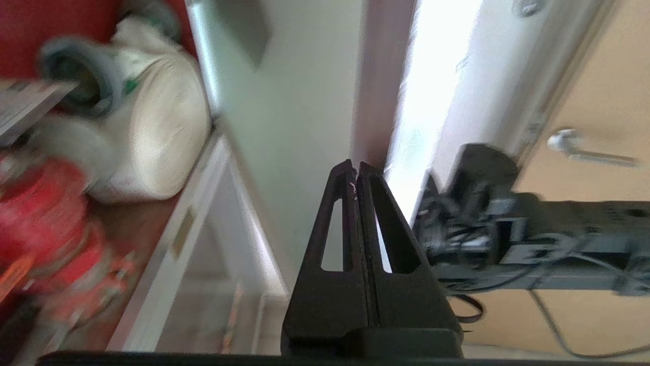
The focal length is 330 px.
### Estimate the camera's range to the red reel at pixel [45, 223]. I need it in cm. No need to be exact. Return JSON.
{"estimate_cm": 33}

### At what distance from the camera does the thin whitish sheet at pixel [25, 103] appear? I need it in cm. No need to be exact. Return JSON.
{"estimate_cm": 28}

### Estimate the distance between the camera and the fire hydrant cabinet at pixel [200, 213]. I need it in cm. No need to be exact. Return JSON.
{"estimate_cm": 65}

### From this vantage point, how far off is the door stand black equipment at pixel [487, 213]? I need it in cm. No need to be exact. Return JSON.
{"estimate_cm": 31}

### Is point [599, 191] more distant from the camera than 200 cm? Return JSON.
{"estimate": false}

